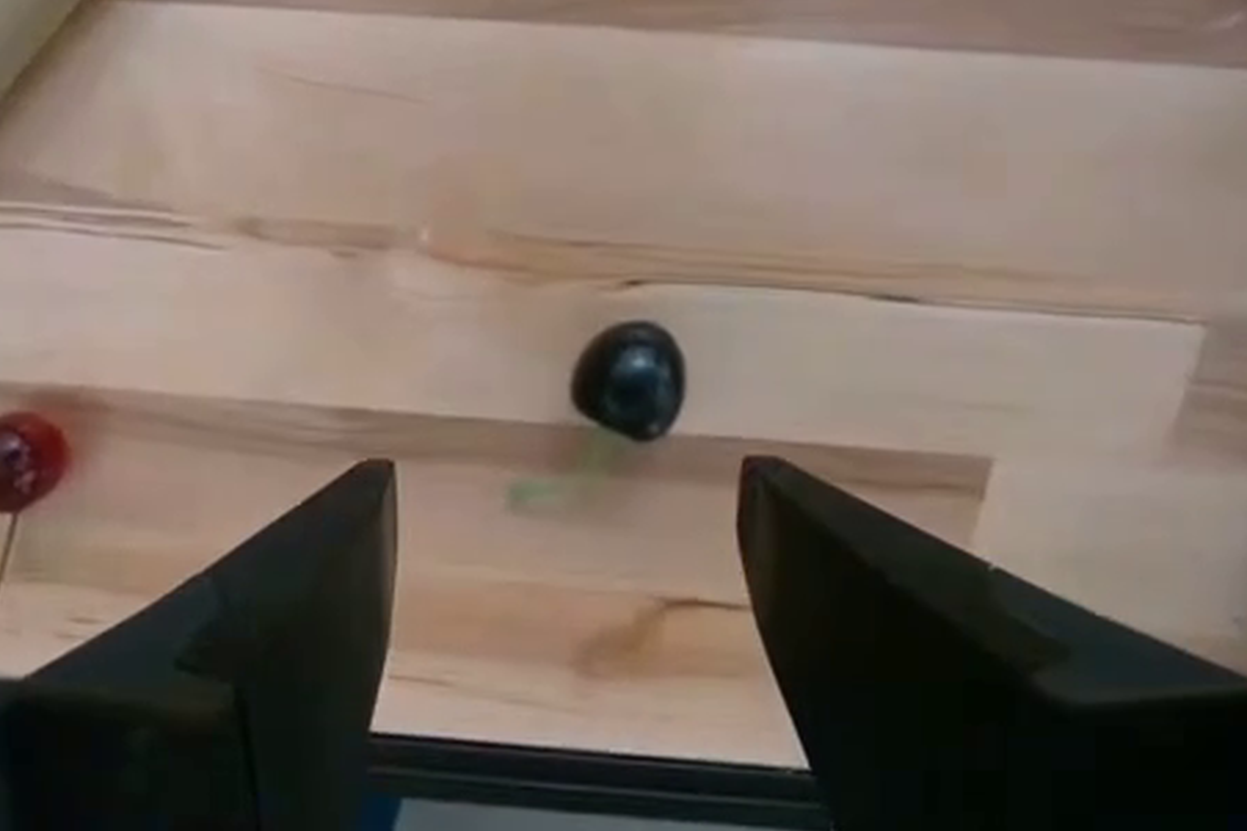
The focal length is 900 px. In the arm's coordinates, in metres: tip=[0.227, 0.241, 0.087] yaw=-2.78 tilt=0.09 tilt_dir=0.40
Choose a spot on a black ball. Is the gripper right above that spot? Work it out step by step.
Black ball: pixel (627, 385)
Where the gripper would land: (585, 269)
Gap right in the picture: about 0.010 m
Gap up in the picture: about -0.019 m
Picture right, in the arm's axes = (cos(yaw), sin(yaw)) = (cos(-2.78), sin(-2.78)) = (-0.935, -0.354)
Picture up, in the arm's axes = (-sin(yaw), cos(yaw)) = (0.354, -0.935)
Move = gap right * picture right + gap up * picture up = 0.010 * (-0.935, -0.354) + (-0.019) * (0.354, -0.935) = (-0.016, 0.014) m
Target = tip + move = (0.227, 0.241) + (-0.016, 0.014) = (0.211, 0.255) m
Length of the move = sqrt((-0.016)^2 + 0.014^2) = 0.021 m
Lined up (within 0.02 m)? 0.021 >= 0.02, so no
